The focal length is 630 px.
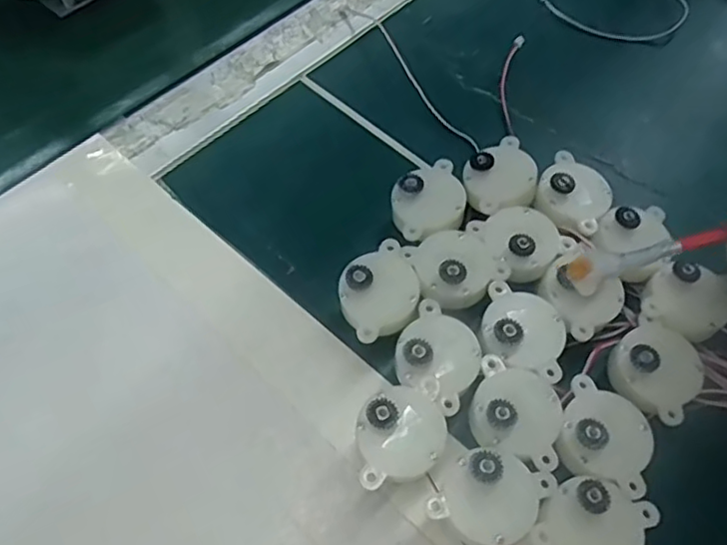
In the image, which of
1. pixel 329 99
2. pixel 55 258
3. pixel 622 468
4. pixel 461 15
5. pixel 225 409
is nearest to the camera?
pixel 622 468

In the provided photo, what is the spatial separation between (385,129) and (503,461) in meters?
0.179

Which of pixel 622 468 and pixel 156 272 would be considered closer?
pixel 622 468

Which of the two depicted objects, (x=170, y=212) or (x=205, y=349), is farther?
(x=170, y=212)

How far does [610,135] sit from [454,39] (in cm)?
10.4

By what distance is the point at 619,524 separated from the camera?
8.35 inches

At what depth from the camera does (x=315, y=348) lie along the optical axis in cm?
26.6

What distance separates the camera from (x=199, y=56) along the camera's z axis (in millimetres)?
345

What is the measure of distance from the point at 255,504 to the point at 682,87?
316 mm

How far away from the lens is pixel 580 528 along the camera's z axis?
0.691ft

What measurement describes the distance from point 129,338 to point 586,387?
184 millimetres

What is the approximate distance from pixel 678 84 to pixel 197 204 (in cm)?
27.4

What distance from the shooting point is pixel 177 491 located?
0.769 feet

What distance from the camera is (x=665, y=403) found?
234 mm

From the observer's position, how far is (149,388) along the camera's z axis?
9.94 inches

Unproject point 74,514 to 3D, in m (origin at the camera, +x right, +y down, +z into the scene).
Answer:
(-0.105, 0.088, 0.228)

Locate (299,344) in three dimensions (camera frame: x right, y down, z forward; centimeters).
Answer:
(-2.7, 3.1, 26.6)

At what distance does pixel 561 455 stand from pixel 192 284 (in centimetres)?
16.6

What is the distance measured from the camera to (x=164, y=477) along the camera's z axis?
9.31 inches

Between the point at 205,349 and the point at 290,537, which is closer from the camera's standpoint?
the point at 290,537

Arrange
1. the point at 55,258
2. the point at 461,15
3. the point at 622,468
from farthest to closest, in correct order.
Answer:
1. the point at 461,15
2. the point at 55,258
3. the point at 622,468

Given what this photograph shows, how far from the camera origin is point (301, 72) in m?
0.342

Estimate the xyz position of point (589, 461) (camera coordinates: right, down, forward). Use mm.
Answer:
(80, 67, 222)
